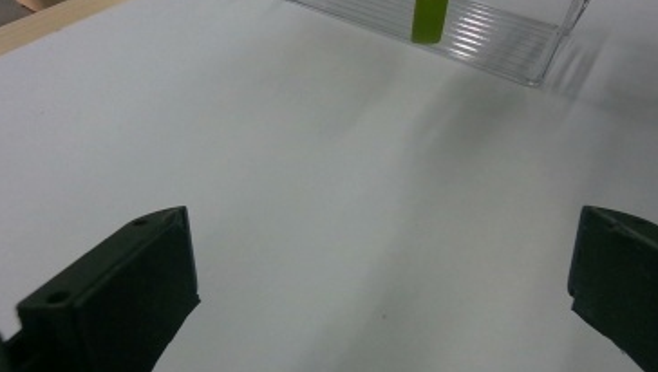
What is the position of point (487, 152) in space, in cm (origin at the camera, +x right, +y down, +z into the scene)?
(10.1, -2.1, 24.4)

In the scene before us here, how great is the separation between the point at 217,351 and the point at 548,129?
24.1 centimetres

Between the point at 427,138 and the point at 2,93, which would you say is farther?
the point at 2,93

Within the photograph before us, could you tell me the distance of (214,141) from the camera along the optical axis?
0.26 meters

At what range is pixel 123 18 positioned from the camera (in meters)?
0.36

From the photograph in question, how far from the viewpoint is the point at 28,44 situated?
1.092 ft

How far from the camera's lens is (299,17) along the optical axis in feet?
1.16

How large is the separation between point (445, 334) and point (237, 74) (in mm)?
232

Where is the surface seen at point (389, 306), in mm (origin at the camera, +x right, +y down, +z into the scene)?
(29, 57, 183)

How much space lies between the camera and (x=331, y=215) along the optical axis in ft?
0.71

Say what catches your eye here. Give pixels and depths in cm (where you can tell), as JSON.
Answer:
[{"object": "clear box", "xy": [499, 37]}, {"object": "case", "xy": [431, 9], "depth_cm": 17.4}]

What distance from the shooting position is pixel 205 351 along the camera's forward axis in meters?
0.17

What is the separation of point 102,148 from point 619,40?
410mm

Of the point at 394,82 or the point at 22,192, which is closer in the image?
the point at 22,192

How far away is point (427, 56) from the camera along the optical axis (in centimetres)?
31.2

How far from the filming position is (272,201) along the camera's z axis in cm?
22.5

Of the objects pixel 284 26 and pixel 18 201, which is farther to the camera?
pixel 284 26

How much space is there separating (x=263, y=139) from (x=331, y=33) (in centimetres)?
13.6
